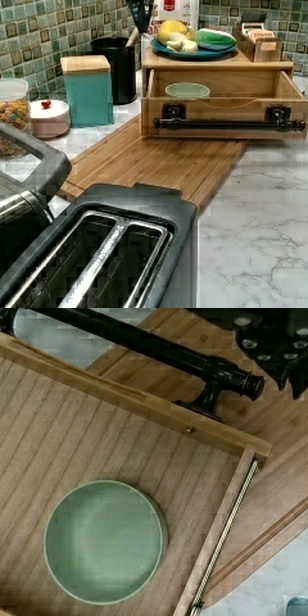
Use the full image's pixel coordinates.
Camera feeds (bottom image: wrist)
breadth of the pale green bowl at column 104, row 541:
11.6 cm.
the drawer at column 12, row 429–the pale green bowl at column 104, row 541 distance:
16.4 cm.
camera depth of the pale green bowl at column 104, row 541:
41.5 cm.
